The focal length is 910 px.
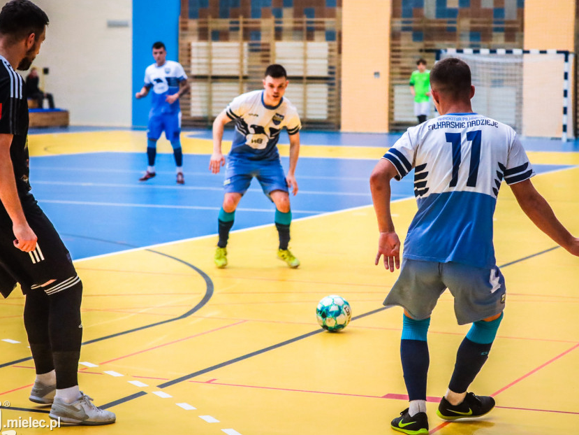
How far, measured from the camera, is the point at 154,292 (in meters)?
7.28

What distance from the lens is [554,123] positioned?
91.5 ft

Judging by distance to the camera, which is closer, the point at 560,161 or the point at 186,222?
the point at 186,222

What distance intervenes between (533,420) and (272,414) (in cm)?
127

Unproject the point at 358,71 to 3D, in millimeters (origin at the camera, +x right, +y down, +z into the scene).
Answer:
(2321, -4888, 30338)

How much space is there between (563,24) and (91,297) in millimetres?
24210

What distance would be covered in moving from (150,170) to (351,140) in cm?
1163

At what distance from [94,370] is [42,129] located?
2633 centimetres

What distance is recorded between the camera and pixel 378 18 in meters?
29.7

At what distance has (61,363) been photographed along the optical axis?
4238 mm

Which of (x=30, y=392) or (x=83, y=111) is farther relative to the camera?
(x=83, y=111)

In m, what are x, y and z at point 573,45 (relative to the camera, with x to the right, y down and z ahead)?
(8.88, -5.38, 28.17)

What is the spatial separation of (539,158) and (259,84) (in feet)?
42.4

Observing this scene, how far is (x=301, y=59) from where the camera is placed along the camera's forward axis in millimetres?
30871

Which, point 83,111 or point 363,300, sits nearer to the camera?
point 363,300

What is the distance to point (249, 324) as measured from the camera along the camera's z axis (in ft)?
20.6

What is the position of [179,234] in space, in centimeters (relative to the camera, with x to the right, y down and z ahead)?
(-124, 19, 1028)

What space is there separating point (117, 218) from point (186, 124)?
2121 centimetres

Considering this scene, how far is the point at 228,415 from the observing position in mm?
4412

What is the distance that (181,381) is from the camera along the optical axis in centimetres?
496

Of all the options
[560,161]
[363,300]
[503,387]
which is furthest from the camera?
[560,161]

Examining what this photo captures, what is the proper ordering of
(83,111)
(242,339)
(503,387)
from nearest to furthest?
(503,387) → (242,339) → (83,111)

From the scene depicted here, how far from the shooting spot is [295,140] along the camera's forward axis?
8.89 meters
